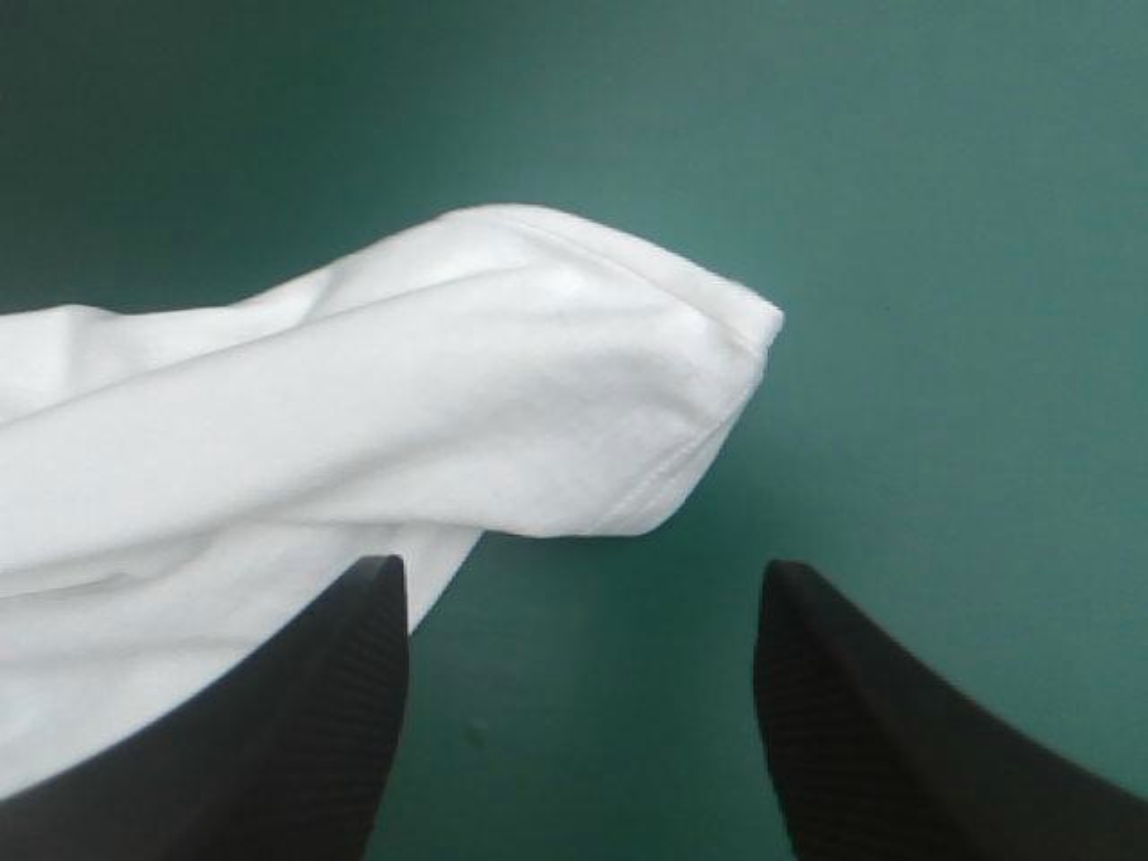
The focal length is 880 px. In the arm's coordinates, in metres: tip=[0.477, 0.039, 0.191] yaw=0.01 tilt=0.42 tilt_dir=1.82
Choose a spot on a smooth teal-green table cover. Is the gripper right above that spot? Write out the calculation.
Smooth teal-green table cover: at (919, 171)
Going straight down, the gripper lands at: (617, 534)
Offset right in the picture ≈ 0.074 m
Offset up in the picture ≈ 0.094 m
Picture right, in the arm's axes = (cos(yaw), sin(yaw)) = (cos(0.01), sin(0.01)) = (1.000, 0.010)
Picture up, in the arm's axes = (-sin(yaw), cos(yaw)) = (-0.010, 1.000)
Move = offset right × picture right + offset up × picture up = 0.074 × (1.000, 0.010) + 0.094 × (-0.010, 1.000) = (0.073, 0.095) m
Target = tip + move = (0.477, 0.039) + (0.073, 0.095) = (0.550, 0.134) m
Distance to move = √(0.073² + 0.095²) = 0.120 m
Lined up (within 0.02 m)? 0.120 ≥ 0.02, so no
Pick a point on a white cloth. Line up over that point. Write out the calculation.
White cloth: at (512, 368)
Going straight down, the gripper lands at: (617, 534)
Offset right in the picture ≈ -0.026 m
Offset up in the picture ≈ 0.041 m
Picture right, in the arm's axes = (cos(yaw), sin(yaw)) = (cos(0.01), sin(0.01)) = (1.000, 0.010)
Picture up, in the arm's axes = (-sin(yaw), cos(yaw)) = (-0.010, 1.000)
Move = offset right × picture right + offset up × picture up = -0.026 × (1.000, 0.010) + 0.041 × (-0.010, 1.000) = (-0.026, 0.041) m
Target = tip + move = (0.477, 0.039) + (-0.026, 0.041) = (0.451, 0.080) m
Distance to move = √((-0.026)² + 0.041²) = 0.049 m
Lined up before moving (within 0.02 m)? 0.049 ≥ 0.02, so no
